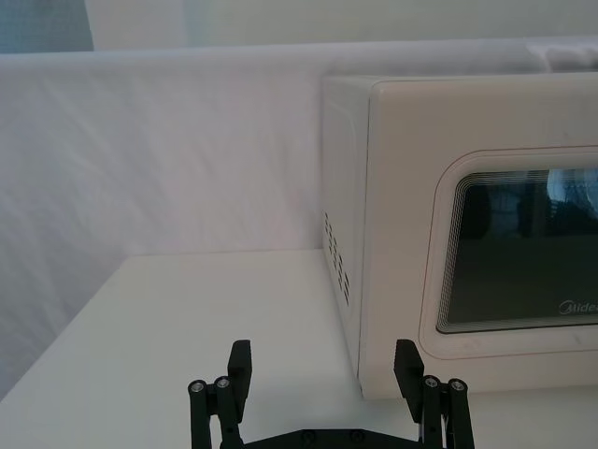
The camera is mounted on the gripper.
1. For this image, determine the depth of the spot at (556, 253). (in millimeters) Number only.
259
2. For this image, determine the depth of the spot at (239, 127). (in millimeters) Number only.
506
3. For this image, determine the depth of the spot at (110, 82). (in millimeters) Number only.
471
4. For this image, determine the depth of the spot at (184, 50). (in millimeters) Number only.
464
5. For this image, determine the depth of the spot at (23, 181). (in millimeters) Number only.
516
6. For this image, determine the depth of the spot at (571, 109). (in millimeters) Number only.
211
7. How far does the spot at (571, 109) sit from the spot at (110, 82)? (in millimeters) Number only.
491
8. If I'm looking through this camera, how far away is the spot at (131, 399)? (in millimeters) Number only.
328
